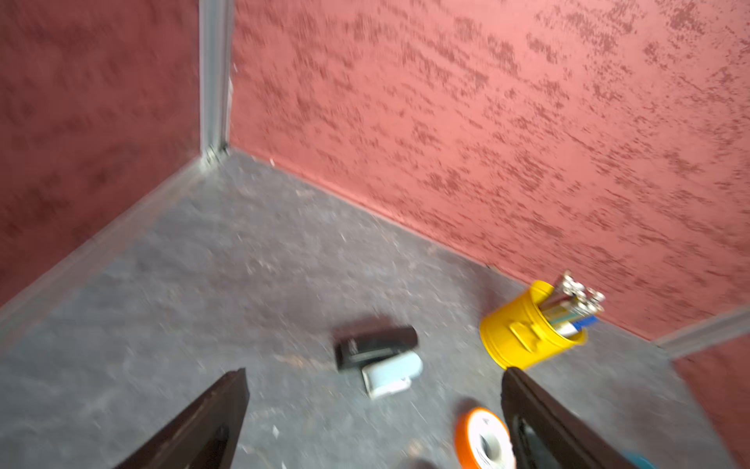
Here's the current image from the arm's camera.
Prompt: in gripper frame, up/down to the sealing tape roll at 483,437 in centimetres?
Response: 27.5 centimeters down

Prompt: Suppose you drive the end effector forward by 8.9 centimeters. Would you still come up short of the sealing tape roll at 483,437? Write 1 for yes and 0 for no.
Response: 1

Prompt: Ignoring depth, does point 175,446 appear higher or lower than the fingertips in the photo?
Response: lower

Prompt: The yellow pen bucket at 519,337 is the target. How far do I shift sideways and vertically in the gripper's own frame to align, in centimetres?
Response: 21.6 centimeters right; 21.4 centimeters down

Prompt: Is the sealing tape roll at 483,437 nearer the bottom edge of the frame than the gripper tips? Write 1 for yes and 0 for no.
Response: 1

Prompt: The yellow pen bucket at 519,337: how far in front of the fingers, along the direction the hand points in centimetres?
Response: 21.6 centimeters

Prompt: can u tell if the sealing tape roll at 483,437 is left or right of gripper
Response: right

